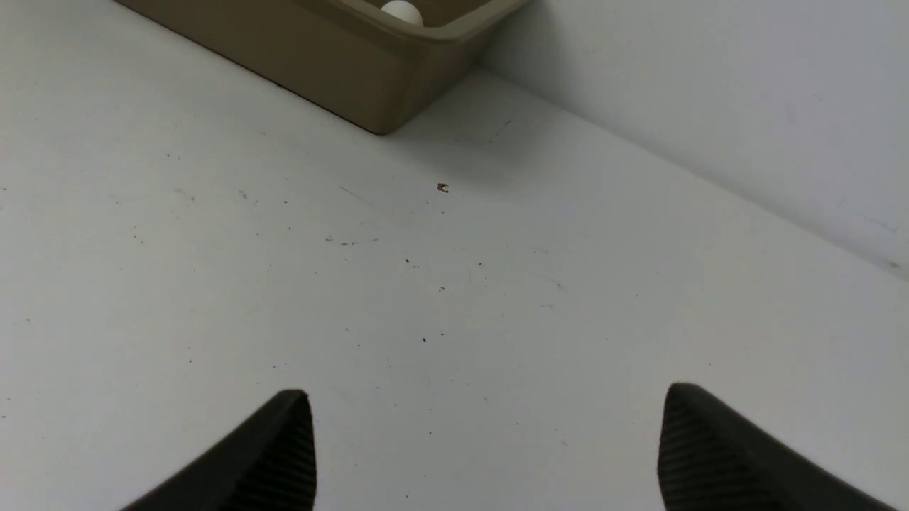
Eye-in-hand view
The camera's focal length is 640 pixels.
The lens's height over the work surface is 230 millimeters.
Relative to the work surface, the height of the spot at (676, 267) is 0 millimeters.
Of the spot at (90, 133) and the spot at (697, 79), the spot at (90, 133) is lower.
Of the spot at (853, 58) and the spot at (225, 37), the spot at (225, 37) is lower.
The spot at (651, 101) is 38 millimeters above the work surface.
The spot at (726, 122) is 48 millimeters above the work surface.
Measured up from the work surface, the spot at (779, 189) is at 16 millimeters.
